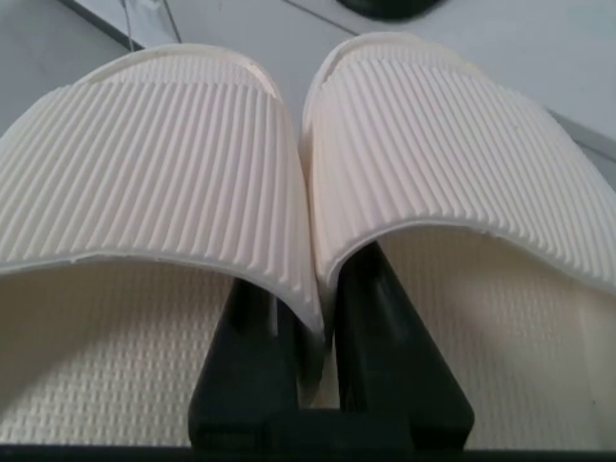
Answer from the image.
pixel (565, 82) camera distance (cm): 23.2
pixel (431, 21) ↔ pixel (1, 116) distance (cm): 159.8
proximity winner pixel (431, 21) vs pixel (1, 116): pixel (431, 21)
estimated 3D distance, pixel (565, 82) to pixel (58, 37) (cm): 177.0
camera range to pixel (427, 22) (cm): 25.8
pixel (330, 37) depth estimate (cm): 29.2
